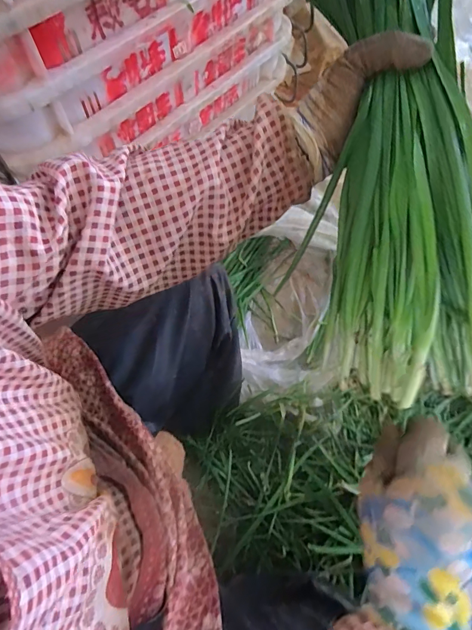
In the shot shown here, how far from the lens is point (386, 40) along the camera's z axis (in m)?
0.26

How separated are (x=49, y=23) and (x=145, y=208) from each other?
285mm

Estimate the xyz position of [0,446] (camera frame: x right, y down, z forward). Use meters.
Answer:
(-0.128, 0.068, 0.215)

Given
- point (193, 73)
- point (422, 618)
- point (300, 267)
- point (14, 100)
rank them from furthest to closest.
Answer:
point (300, 267), point (193, 73), point (14, 100), point (422, 618)

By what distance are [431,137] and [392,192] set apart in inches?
1.91

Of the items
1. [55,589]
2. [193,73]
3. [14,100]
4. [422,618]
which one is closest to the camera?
[55,589]

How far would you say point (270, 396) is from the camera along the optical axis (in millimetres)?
769

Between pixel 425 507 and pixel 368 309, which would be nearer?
pixel 425 507

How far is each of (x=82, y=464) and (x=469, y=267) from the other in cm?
30.3

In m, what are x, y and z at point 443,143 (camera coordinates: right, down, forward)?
(0.146, -0.123, 0.257)

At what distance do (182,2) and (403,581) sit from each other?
655 millimetres

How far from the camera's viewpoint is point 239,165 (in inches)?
11.72

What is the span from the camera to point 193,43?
0.56m

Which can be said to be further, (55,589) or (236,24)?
(236,24)

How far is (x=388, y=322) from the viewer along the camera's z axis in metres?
0.27

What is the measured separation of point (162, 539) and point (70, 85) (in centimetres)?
49.8

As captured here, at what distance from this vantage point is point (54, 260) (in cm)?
25.0

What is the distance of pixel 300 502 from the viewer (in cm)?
65.8

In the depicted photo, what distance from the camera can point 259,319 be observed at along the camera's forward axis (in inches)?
36.09

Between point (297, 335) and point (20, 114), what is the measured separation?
26.25 inches

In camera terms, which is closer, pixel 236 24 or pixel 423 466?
pixel 423 466

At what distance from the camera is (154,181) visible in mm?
279

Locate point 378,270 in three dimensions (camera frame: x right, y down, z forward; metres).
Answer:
(0.102, -0.035, 0.271)
